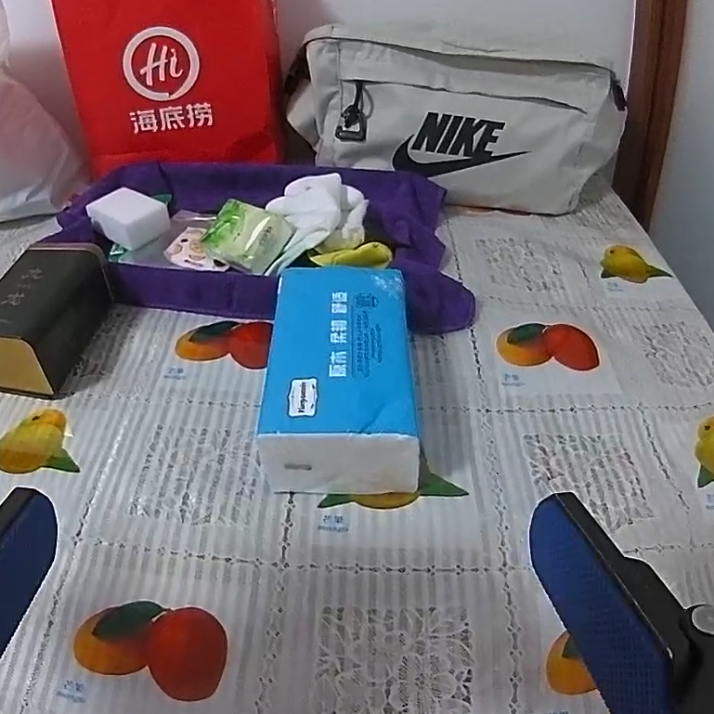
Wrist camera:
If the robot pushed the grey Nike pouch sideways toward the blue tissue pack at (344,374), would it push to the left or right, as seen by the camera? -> left
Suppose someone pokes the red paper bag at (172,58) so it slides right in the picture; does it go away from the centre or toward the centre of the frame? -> toward the centre
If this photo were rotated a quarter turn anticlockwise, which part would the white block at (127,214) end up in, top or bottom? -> bottom
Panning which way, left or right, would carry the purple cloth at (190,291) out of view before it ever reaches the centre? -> right
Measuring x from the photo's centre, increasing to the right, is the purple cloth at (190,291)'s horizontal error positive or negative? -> negative
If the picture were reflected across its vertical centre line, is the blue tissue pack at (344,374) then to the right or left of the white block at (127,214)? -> left
